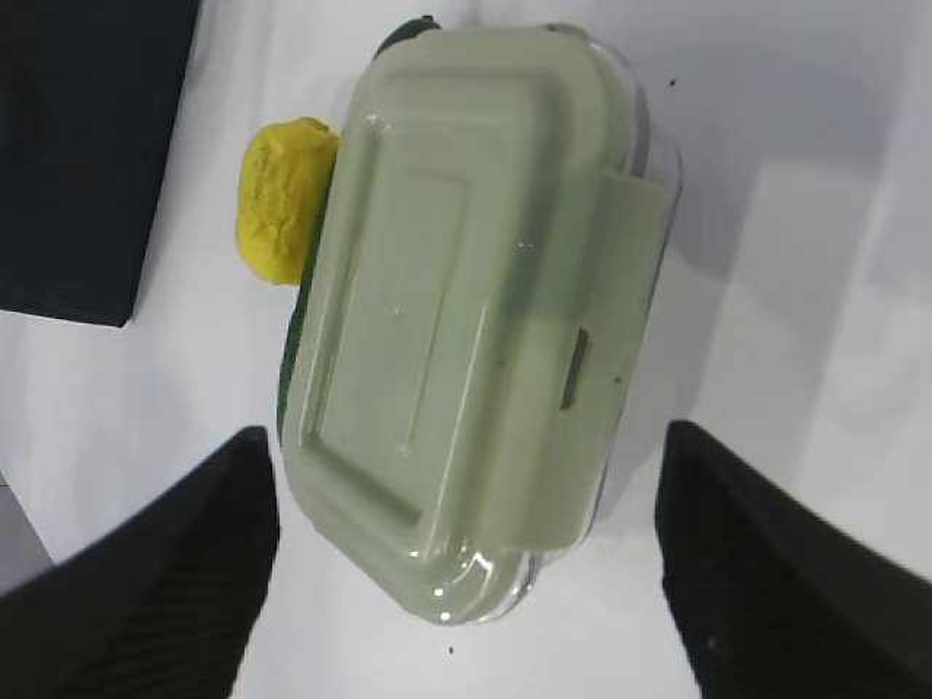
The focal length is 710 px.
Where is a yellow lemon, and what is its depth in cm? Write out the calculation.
Location: (289, 159)
Edge pixels: (261, 277), (298, 120)
Span in the image = sqrt((298 - 261)^2 + (277 - 120)^2) = 161 px
Physical span: about 6.5 cm
Distance from the camera = focal length * physical span / span in the image = 710 * 6.5 / 161 = 28.7 cm
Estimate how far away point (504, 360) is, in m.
0.162
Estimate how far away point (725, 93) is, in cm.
18.7
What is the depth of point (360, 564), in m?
0.197
